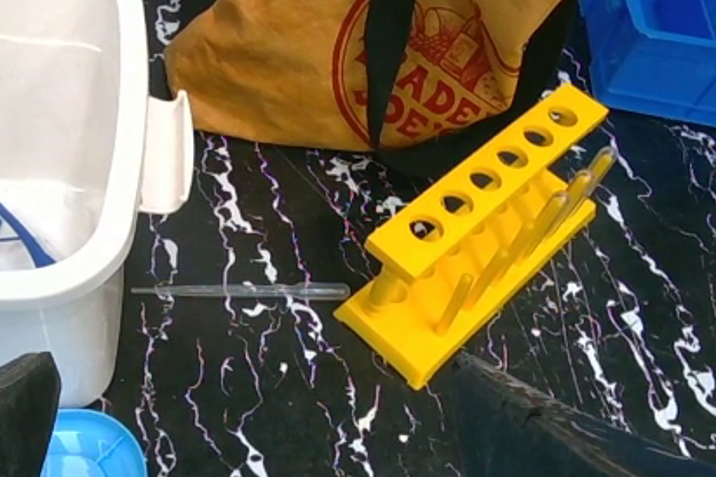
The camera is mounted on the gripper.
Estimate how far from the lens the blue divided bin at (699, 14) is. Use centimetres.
Around 64.1 centimetres.
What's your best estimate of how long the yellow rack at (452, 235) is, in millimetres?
Maybe 244 millimetres.
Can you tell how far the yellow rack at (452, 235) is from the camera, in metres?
Looks like 0.418 metres.
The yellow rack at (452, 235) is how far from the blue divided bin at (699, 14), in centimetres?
Close to 43.9 centimetres.
